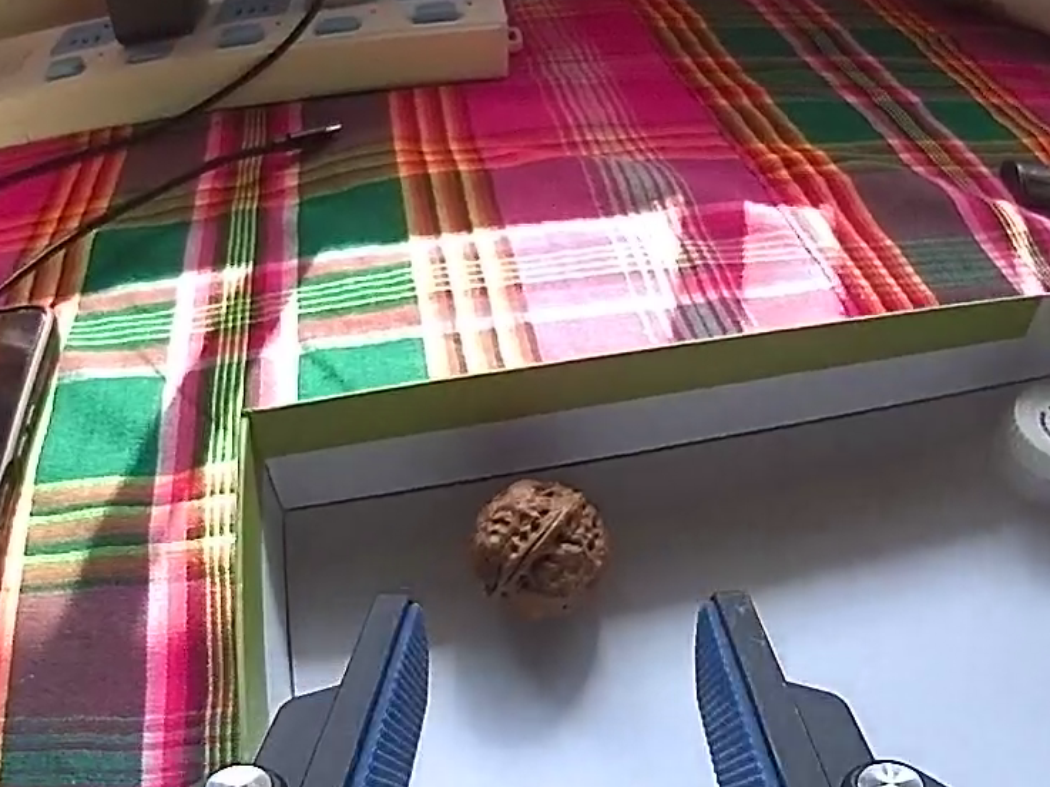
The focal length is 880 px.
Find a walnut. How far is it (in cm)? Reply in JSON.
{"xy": [540, 546], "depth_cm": 16.8}
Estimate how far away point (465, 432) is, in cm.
19.4
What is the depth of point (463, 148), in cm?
30.8
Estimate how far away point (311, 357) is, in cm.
23.5
